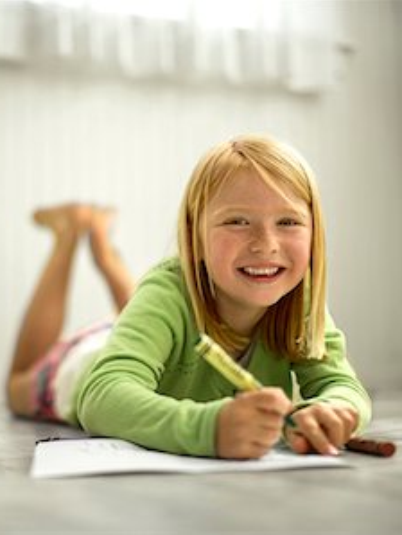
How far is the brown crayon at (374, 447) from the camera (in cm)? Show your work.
Edge pixels: (346, 443), (396, 450)
Physical size: about 5.2 cm
Size in the image = sqrt((396 - 346)^2 + (450 - 443)^2) = 50 px
Focal length: about 910 px
Distance = focal length * physical size / size in the image = 910 * 5.2 / 50 = 94.6 cm
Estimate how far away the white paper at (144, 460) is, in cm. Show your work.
Edge pixels: (32, 456), (343, 458)
Physical size: about 28.3 cm
Size in the image = sqrt((343 - 32)^2 + (458 - 456)^2) = 311 px
Distance = focal length * physical size / size in the image = 910 * 28.3 / 311 = 82.8 cm
